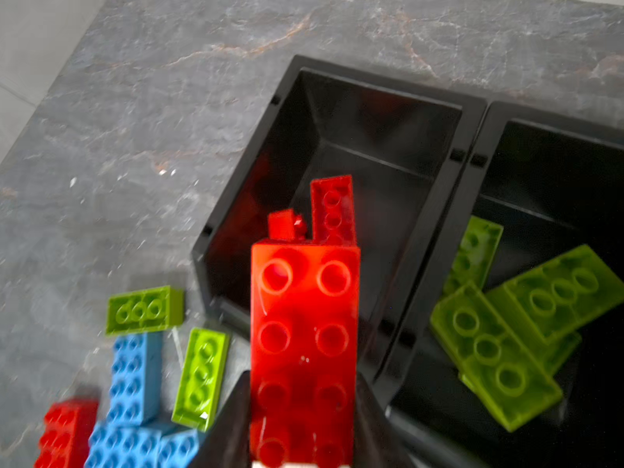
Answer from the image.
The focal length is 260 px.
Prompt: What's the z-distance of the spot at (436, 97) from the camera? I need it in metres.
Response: 0.145

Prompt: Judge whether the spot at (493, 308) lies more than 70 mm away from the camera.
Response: yes

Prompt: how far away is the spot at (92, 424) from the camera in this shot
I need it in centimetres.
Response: 22.4

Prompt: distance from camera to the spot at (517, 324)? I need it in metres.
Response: 0.147

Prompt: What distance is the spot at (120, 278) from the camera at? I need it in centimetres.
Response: 25.8

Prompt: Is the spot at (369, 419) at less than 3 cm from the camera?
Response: no

